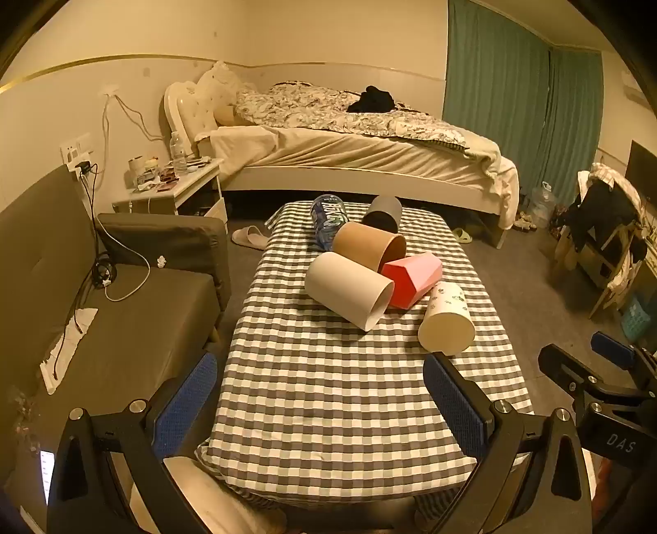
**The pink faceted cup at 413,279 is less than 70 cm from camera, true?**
yes

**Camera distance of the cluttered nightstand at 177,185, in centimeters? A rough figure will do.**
around 85 cm

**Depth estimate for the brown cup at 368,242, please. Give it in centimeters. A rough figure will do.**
around 34 cm

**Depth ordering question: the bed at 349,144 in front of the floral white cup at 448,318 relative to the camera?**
no

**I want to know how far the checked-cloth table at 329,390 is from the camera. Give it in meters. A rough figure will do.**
around 0.26 m

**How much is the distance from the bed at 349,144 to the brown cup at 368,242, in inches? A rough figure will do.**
around 41 in

